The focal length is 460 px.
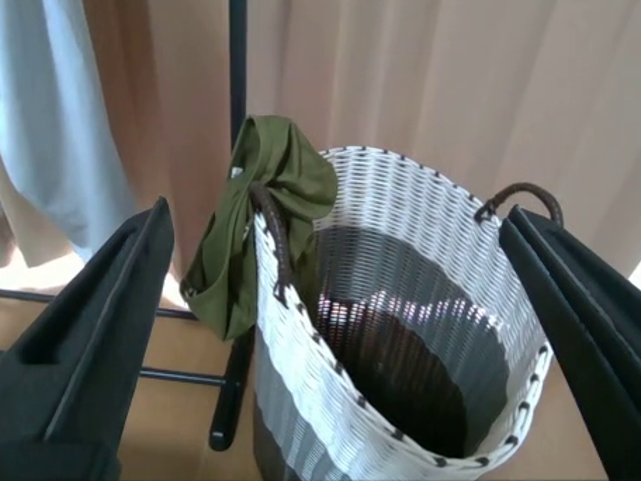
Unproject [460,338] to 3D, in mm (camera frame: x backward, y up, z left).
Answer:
(-667, -142, -204)

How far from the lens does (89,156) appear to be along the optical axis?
21.52 inches

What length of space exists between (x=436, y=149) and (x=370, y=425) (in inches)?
23.53

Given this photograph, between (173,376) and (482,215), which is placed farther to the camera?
(173,376)

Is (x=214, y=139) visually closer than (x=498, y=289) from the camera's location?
No

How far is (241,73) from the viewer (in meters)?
0.576

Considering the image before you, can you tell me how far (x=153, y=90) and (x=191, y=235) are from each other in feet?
0.997

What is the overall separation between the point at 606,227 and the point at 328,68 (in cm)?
59.1

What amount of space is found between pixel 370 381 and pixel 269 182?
0.485 metres

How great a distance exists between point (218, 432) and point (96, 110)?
531 mm

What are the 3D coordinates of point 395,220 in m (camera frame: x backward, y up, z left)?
(-0.737, 0.033, -0.121)

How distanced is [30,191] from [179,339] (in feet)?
1.439

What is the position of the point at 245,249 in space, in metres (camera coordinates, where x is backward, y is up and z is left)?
(-0.511, -0.010, 0.085)

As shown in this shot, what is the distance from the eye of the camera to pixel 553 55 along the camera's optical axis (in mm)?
708

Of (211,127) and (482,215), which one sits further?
(211,127)

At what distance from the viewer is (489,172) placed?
882mm

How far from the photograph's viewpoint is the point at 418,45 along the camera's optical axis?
0.725 metres

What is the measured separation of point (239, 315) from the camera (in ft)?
1.752

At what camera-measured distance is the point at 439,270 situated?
0.696 metres

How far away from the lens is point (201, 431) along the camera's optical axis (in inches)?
30.46

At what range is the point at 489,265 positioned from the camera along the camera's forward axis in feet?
1.954
